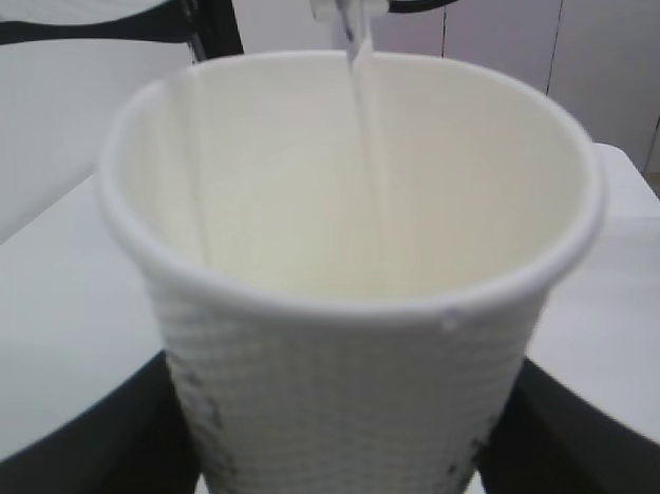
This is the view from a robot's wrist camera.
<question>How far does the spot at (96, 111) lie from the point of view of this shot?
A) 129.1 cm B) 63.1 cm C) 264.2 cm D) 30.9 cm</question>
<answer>B)</answer>
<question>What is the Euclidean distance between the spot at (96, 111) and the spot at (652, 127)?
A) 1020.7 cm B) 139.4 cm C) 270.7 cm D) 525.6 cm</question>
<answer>B)</answer>
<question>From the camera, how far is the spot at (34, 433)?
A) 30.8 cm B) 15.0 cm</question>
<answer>A)</answer>
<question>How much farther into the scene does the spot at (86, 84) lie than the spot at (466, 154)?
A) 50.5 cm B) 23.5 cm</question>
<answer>A)</answer>
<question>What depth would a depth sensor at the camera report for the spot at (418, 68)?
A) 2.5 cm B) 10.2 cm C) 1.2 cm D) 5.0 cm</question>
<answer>B)</answer>
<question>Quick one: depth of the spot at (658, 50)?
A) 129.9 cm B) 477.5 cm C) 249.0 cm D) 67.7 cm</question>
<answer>A)</answer>
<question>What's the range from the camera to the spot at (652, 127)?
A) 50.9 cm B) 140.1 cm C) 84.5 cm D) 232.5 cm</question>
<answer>B)</answer>
